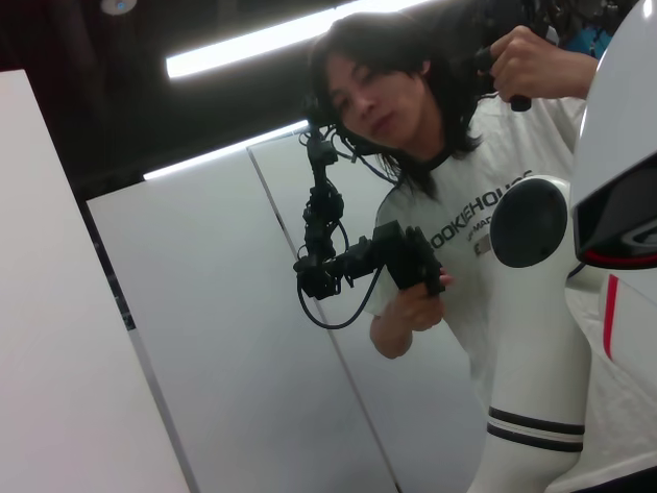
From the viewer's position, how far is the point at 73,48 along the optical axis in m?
3.651

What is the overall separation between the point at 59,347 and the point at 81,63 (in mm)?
3447

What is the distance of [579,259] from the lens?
0.314 metres

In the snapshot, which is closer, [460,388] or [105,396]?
[105,396]

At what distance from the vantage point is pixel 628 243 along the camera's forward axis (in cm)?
29.4

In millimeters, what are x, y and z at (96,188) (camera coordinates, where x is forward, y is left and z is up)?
(4869, 1772, 447)

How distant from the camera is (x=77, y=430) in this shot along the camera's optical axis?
2.576 ft

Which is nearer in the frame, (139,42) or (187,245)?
(187,245)

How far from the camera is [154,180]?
1.503 m

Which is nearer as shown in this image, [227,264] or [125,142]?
[227,264]

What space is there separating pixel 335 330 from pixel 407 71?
0.732 metres

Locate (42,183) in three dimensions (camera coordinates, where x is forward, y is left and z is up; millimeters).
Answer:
(872, 391, 86)

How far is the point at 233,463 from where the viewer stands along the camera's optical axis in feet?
4.468

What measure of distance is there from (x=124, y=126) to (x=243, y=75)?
38.16 inches

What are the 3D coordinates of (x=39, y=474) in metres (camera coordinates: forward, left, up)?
(0.753, 0.341, -0.270)

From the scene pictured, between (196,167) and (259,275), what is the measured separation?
307 millimetres

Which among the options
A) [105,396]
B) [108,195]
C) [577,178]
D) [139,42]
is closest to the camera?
[577,178]

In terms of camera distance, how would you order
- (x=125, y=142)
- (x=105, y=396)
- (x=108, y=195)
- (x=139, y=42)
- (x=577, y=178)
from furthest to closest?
(x=125, y=142) > (x=139, y=42) > (x=108, y=195) > (x=105, y=396) > (x=577, y=178)

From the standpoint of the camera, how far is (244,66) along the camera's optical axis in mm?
4467

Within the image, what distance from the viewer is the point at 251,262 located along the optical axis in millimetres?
1499

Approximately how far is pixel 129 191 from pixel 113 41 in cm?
275.4

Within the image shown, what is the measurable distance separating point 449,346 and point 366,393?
0.810 feet

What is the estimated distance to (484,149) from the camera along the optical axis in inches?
40.29
